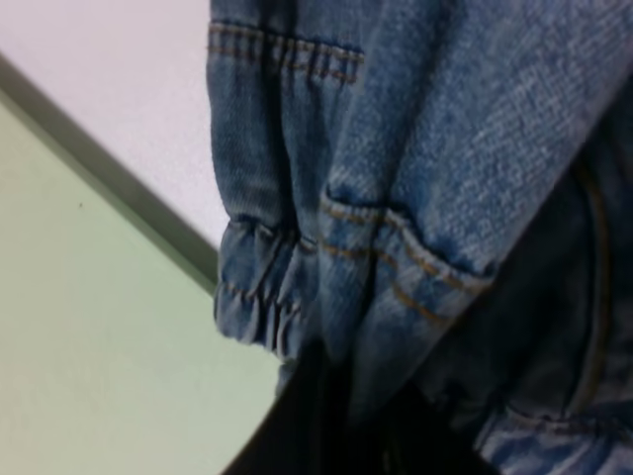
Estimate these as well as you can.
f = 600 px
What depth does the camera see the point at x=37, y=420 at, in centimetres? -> It's about 27 centimetres away.
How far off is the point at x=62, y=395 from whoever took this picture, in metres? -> I'd say 0.26 metres.
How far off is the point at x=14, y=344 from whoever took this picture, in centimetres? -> About 27 centimetres from the camera.
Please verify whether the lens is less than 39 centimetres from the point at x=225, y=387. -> yes
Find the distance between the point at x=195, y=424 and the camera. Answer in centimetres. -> Roughly 24 centimetres.
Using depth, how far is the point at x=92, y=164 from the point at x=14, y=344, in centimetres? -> Around 9 centimetres.
